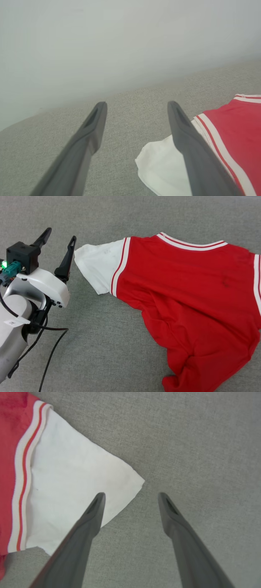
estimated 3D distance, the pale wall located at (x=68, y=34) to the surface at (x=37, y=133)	26 cm
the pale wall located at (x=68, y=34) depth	41 cm
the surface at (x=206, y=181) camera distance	6 cm
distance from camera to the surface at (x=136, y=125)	27 cm
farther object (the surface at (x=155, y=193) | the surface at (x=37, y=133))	the surface at (x=37, y=133)
